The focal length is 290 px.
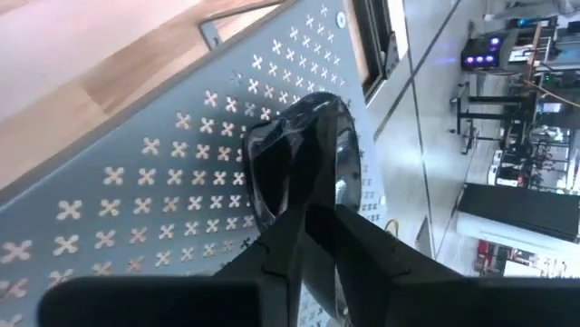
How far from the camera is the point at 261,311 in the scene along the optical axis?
0.119ft

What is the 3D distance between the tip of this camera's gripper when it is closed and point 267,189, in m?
0.03

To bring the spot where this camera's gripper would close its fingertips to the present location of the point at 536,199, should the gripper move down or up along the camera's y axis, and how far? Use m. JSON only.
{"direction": "down", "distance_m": 0.531}

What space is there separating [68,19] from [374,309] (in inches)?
9.55

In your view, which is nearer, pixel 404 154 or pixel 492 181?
pixel 404 154

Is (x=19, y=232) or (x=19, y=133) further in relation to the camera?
(x=19, y=133)

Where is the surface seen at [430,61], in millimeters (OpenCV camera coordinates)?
(1574, -1152, 3266)

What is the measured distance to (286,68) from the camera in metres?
0.16

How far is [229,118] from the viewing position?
0.14 m

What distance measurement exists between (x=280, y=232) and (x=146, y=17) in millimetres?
225

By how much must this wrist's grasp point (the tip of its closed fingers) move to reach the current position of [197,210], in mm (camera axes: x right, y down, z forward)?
(-51, 1, 20)

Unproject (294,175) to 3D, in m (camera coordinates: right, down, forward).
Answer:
(0.003, 0.004, 0.121)

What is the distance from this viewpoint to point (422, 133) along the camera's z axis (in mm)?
3467

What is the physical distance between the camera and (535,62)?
3989mm

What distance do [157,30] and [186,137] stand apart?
0.16 meters

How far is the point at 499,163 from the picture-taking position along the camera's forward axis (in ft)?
16.93

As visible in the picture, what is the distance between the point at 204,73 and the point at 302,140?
0.05m

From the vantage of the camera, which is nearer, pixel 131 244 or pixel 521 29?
pixel 131 244

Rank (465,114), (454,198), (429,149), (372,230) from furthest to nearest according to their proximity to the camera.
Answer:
1. (454,198)
2. (465,114)
3. (429,149)
4. (372,230)

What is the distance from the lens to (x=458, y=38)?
3.98 meters

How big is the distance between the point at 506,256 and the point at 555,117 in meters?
3.08

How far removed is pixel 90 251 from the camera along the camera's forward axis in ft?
0.33

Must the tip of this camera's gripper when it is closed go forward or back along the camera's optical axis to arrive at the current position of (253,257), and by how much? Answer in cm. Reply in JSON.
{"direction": "back", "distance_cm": 4.3}

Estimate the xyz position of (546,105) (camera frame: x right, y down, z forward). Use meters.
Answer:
(3.431, -0.787, 3.897)

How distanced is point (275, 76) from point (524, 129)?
17.505 ft

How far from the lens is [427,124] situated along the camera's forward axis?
11.609ft

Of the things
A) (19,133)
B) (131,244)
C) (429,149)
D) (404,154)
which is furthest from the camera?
(429,149)
